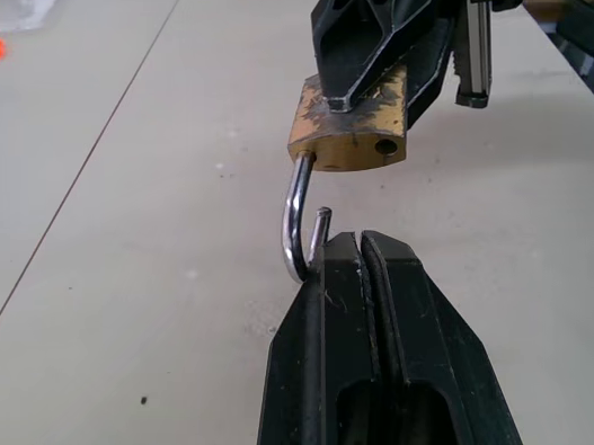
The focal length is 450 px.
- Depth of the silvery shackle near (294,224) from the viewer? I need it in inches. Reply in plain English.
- The silvery shackle near (294,224) lies at roughly 3.6 inches from the camera.
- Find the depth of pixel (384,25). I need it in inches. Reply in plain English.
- Pixel (384,25) appears at a camera distance of 3.6 inches.
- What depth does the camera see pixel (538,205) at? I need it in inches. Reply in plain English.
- From the viewpoint of this photo, pixel (538,205) is 9.9 inches away.
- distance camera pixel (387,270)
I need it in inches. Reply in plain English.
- By my estimate, pixel (387,270) is 3.0 inches from the camera.
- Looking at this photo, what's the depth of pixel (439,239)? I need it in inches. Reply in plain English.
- Along the camera's viewing axis, pixel (439,239) is 9.5 inches out.
